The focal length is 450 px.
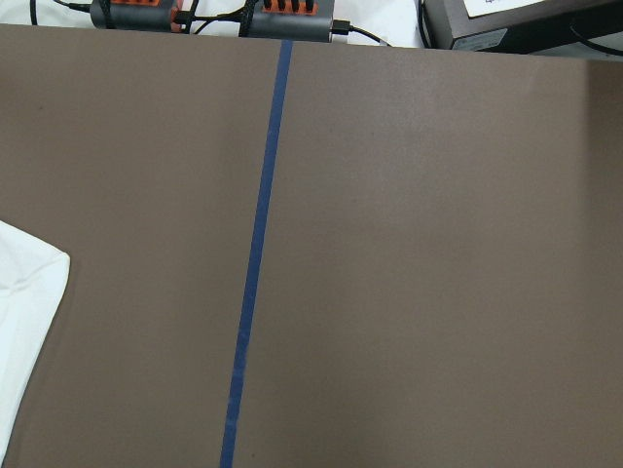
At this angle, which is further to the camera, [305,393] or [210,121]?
[210,121]

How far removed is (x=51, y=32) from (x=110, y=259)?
224 mm

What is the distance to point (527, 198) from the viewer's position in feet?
1.18

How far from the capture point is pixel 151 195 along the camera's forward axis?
387 mm

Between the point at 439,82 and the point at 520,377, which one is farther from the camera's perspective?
the point at 439,82

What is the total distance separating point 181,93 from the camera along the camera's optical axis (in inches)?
15.66

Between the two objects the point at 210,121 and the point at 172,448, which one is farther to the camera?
the point at 210,121

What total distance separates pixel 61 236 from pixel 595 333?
0.44 metres

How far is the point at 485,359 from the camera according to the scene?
13.59 inches

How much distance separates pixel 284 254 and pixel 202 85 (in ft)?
0.55

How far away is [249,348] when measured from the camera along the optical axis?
0.36 meters

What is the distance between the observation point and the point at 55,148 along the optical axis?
0.40m

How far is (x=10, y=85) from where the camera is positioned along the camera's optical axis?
413 mm

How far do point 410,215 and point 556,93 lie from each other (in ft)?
0.52

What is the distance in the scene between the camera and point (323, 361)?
1.162ft

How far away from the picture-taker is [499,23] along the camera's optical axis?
0.42m

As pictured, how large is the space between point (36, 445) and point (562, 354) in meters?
0.42

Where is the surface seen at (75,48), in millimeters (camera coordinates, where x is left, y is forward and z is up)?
(218, 413, 169)

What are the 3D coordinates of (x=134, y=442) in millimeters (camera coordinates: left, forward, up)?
(141, 357, -166)

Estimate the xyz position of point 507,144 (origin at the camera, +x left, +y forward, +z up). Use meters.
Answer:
(-0.159, 0.368, 0.072)

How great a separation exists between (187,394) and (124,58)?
0.983ft
